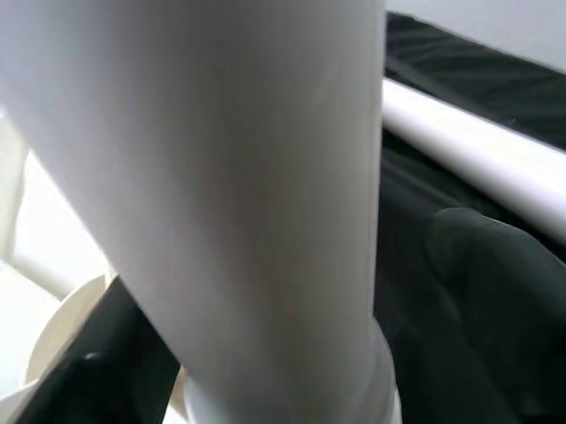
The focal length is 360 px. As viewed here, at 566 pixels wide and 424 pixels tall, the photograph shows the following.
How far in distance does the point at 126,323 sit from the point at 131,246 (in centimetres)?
1.8

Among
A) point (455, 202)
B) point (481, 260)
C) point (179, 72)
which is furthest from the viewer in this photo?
point (455, 202)

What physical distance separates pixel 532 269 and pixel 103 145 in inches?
2.89

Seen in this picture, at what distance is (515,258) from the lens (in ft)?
0.22

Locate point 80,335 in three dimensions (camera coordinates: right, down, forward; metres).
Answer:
(-0.035, 0.022, 0.061)

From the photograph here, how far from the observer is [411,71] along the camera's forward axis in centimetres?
34.2

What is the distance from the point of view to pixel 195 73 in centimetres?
4.2

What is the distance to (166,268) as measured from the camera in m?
0.05

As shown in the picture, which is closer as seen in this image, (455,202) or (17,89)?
(17,89)

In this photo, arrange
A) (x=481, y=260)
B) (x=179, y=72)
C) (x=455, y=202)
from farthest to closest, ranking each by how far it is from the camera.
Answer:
(x=455, y=202) → (x=481, y=260) → (x=179, y=72)

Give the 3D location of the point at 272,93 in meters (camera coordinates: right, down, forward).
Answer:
(-0.001, -0.015, 0.046)

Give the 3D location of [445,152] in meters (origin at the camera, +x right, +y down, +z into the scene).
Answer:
(0.094, -0.032, 0.208)

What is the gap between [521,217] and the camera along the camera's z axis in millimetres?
172

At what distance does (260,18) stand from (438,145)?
0.20 meters

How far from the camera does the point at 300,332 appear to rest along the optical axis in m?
0.06

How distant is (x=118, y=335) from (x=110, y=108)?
39 millimetres

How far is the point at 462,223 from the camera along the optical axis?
80 millimetres

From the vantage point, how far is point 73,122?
0.04 m

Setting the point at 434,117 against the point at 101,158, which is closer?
the point at 101,158

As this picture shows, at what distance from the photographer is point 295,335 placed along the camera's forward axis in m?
0.06

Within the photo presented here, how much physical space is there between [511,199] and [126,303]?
179 millimetres

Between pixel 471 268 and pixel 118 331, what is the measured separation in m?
0.07

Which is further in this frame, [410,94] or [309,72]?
[410,94]
